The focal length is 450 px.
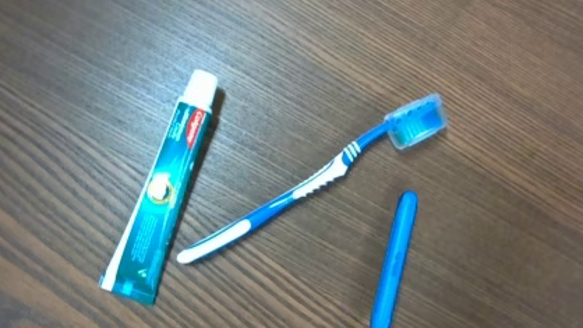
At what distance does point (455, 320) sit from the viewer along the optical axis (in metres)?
0.270

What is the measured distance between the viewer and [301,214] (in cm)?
28.2

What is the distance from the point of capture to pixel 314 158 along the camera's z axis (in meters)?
0.288

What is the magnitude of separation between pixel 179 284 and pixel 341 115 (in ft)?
0.482

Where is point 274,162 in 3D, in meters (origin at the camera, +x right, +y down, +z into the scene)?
(-0.011, 0.000, 0.288)

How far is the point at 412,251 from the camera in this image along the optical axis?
0.278m

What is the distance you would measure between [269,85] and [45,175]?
154 millimetres

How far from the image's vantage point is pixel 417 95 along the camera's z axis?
29.6 cm

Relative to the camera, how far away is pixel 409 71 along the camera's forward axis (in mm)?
299

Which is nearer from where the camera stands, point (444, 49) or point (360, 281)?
point (360, 281)

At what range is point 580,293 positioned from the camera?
273 mm

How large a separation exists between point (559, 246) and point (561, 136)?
7.0cm

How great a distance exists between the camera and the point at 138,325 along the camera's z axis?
10.61 inches

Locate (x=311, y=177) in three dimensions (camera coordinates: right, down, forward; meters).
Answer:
(0.012, 0.009, 0.277)

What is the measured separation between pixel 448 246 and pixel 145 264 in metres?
0.186

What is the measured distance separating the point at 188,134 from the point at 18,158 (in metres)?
0.115

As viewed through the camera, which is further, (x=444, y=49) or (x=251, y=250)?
(x=444, y=49)

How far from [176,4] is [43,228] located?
0.550 feet

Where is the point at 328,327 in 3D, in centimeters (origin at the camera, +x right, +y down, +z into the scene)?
(2.3, 10.0, 27.0)

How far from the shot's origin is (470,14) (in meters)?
0.306

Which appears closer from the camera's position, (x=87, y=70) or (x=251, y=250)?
(x=251, y=250)
